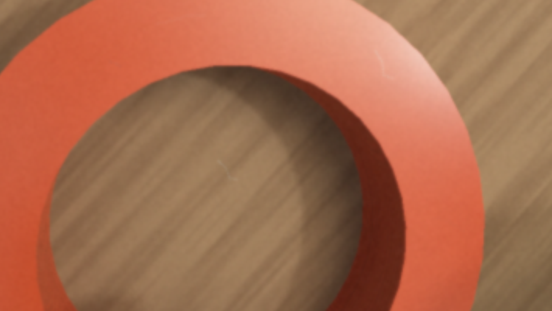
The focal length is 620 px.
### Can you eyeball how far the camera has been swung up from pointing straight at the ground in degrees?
18

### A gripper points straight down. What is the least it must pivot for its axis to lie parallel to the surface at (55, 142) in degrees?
90

